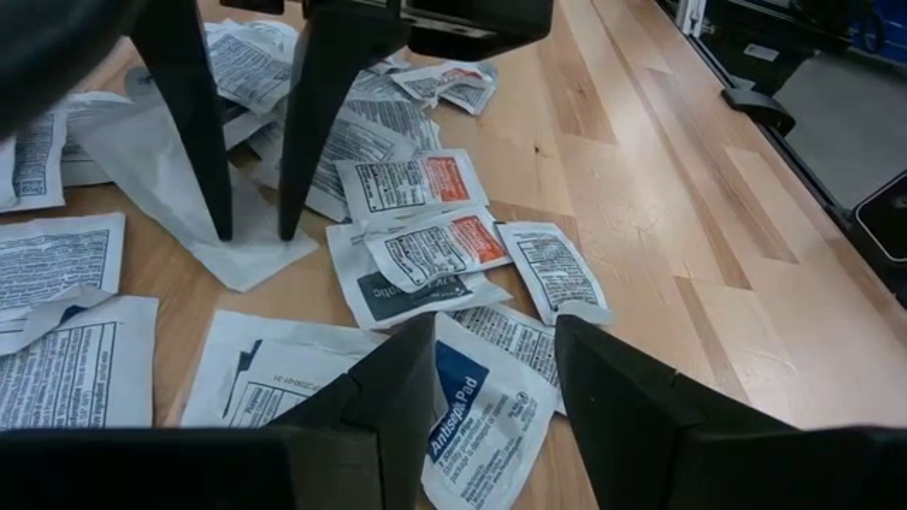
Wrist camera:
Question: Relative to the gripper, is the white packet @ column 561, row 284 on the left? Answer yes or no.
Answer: no

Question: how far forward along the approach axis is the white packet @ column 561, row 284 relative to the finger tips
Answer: about 65 mm

